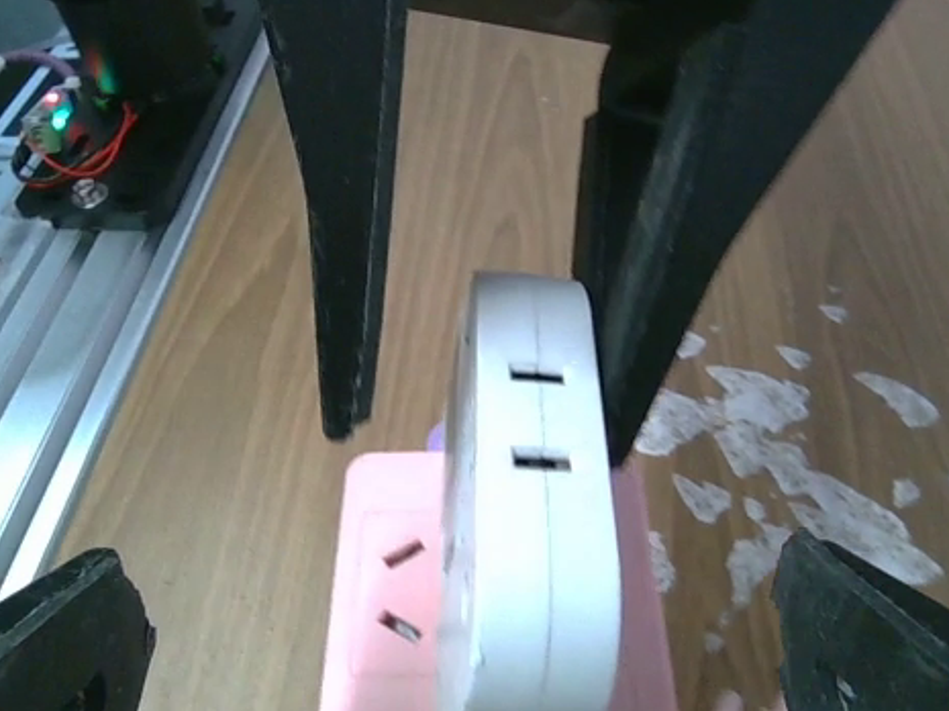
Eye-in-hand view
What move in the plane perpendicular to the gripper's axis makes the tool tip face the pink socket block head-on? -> 1.3 cm to the left and 4.1 cm down
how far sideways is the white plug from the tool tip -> 0.7 cm to the right
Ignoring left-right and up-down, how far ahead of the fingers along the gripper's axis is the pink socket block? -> 2.1 cm
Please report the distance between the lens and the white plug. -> 8.4 cm
